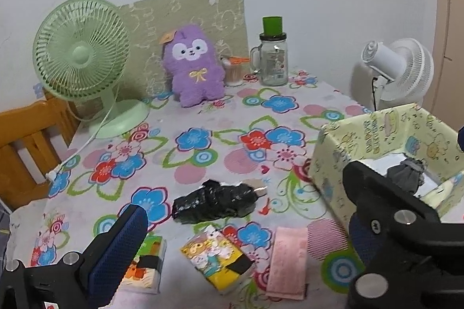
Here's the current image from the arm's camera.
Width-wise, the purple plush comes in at 13 cm.
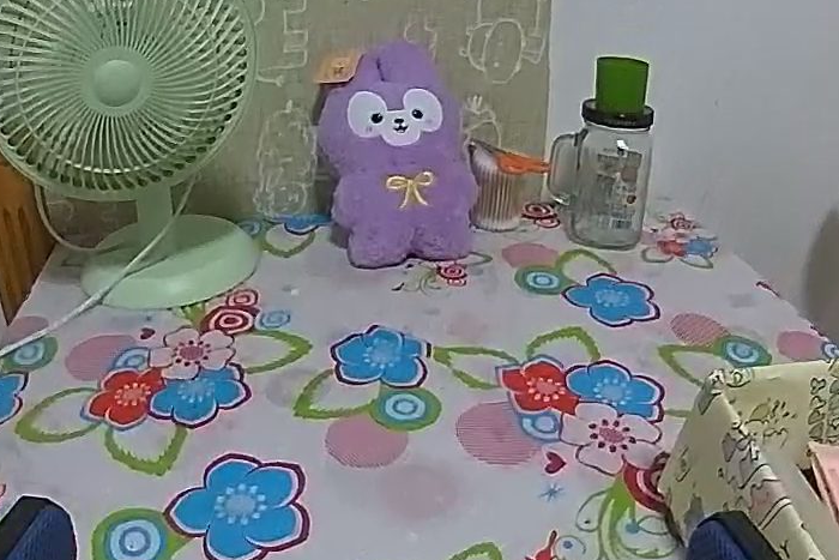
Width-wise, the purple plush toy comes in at 13 cm.
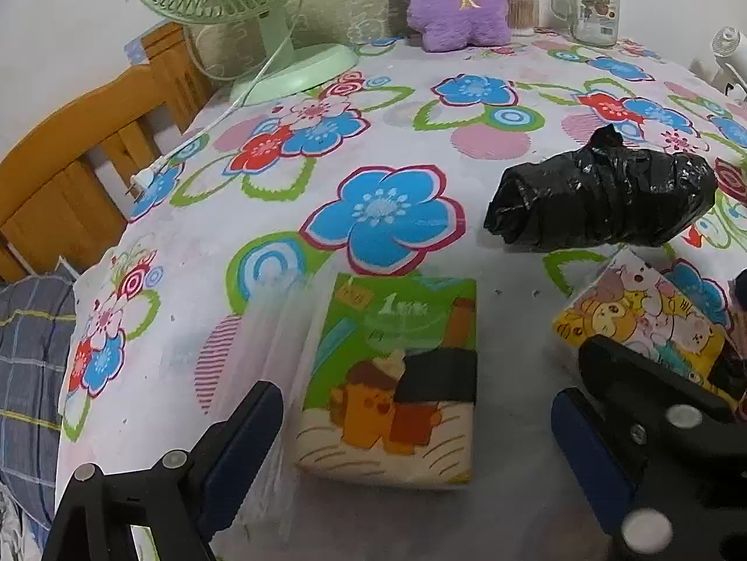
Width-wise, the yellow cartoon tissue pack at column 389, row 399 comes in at 5 cm.
